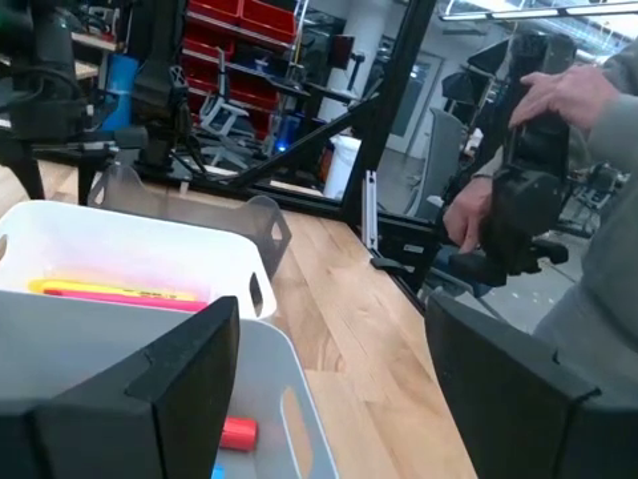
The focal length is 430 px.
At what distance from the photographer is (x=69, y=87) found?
38.5 cm

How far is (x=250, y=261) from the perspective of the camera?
38.6cm

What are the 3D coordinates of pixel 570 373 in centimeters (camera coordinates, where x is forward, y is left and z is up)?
(6.8, -3.9, -2.1)

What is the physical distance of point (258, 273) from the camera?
0.363 metres

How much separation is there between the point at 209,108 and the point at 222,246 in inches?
136.94

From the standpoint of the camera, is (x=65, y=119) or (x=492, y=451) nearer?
(x=492, y=451)

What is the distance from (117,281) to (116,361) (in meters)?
0.139

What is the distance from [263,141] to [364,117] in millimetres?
3142

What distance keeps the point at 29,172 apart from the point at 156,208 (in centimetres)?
13.9

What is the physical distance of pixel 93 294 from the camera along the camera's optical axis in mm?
359

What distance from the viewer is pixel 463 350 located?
0.089 m

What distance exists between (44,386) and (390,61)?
2.213ft

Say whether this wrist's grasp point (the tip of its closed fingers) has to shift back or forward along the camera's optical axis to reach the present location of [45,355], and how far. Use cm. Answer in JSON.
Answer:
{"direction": "forward", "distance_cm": 14.0}

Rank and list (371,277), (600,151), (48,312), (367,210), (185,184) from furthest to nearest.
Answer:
(367,210), (185,184), (371,277), (600,151), (48,312)

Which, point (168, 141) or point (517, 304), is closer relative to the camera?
point (168, 141)

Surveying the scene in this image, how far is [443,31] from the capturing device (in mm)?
4389

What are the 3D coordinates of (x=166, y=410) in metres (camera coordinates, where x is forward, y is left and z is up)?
(0.060, 0.022, -0.024)

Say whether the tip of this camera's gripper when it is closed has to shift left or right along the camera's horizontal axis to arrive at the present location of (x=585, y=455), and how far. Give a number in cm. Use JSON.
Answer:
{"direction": "right", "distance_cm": 3.1}

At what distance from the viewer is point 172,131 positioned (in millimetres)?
681

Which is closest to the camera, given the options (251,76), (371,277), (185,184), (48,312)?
(48,312)

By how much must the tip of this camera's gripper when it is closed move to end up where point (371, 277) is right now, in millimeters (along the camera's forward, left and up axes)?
(518, -70, -35)

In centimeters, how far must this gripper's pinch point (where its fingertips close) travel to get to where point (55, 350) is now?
22.1

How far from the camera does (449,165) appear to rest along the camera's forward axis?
6.642 feet

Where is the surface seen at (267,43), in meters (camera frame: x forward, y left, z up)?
(3.652, 0.441, 1.671)

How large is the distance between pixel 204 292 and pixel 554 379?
1.234ft

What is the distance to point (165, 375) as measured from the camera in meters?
0.064

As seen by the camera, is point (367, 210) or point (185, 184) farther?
point (367, 210)
